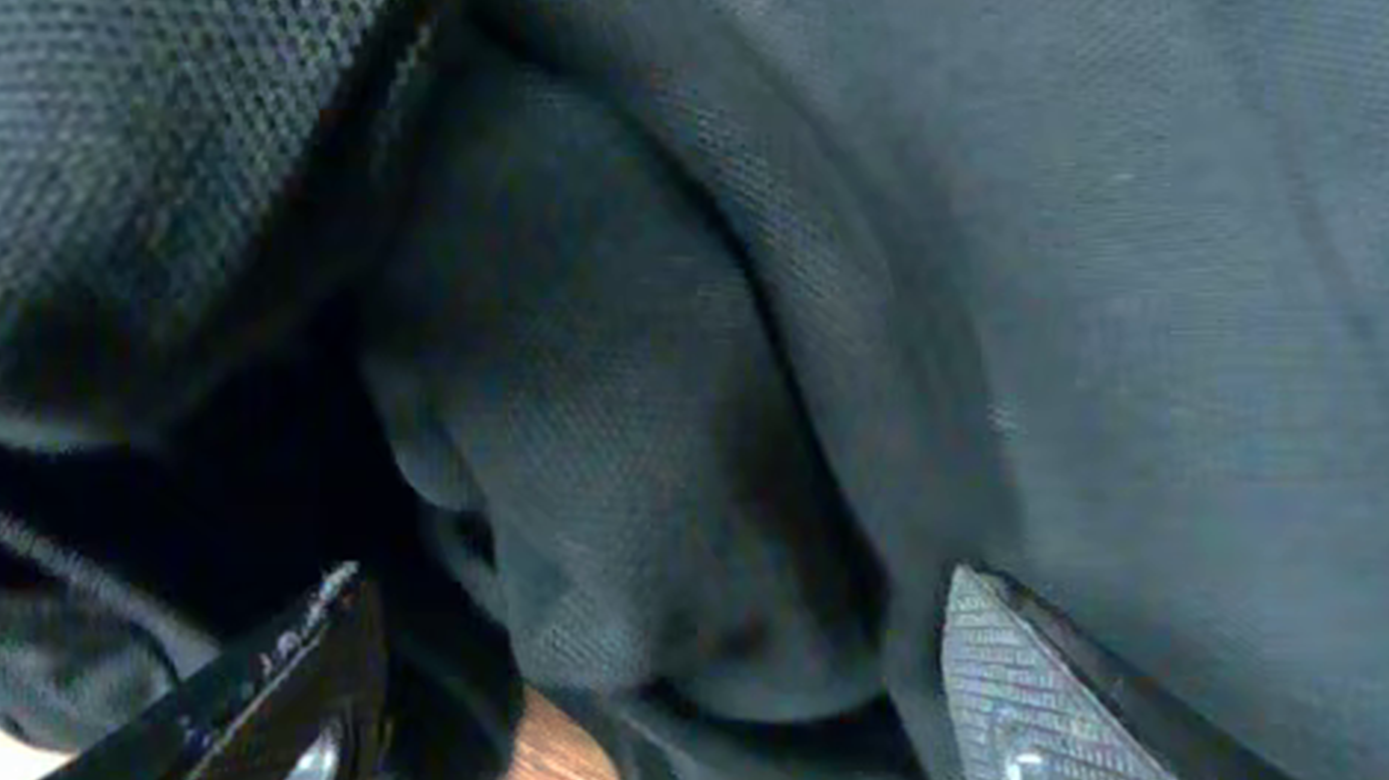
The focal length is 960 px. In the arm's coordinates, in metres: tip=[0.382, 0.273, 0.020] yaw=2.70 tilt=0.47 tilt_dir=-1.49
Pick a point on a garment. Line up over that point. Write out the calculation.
Garment: pixel (891, 149)
Going straight down, the gripper lands at: (696, 596)
Error right in the picture ≈ 0.018 m
Error up in the picture ≈ 0.047 m
Picture right, in the arm's axes = (cos(yaw), sin(yaw)) = (cos(2.70), sin(2.70)) = (-0.904, 0.427)
Picture up, in the arm's axes = (-sin(yaw), cos(yaw)) = (-0.427, -0.904)
Move = error right × picture right + error up × picture up = 0.018 × (-0.904, 0.427) + 0.047 × (-0.427, -0.904) = (-0.036, -0.035) m
Goal = tip + move = (0.382, 0.273) + (-0.036, -0.035) = (0.346, 0.238) m
Length of the move = √((-0.036)² + (-0.035)²) = 0.050 m
Lined up to begin with (within 0.02 m)? 0.050 ≥ 0.02, so no
